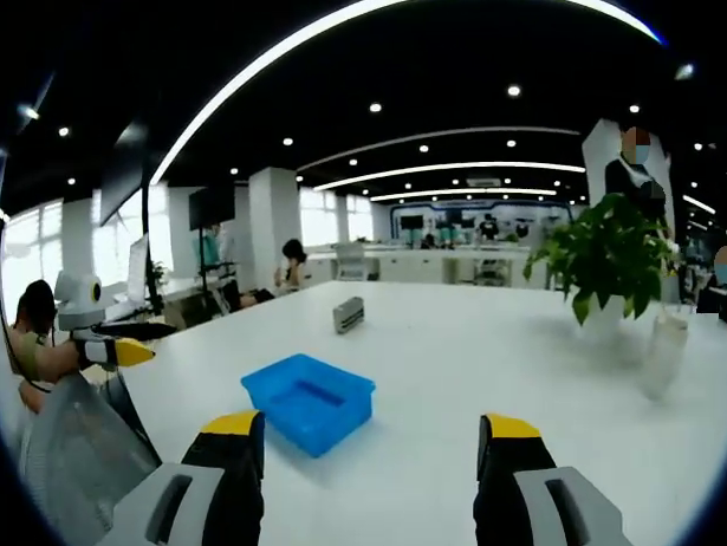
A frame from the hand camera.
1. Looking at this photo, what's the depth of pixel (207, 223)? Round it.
1.7 m.
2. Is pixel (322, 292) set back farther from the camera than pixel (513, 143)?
No.
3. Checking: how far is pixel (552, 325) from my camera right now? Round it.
0.5 m.
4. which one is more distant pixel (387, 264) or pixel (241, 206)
Pixel (241, 206).
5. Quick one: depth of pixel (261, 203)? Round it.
4.1 m.
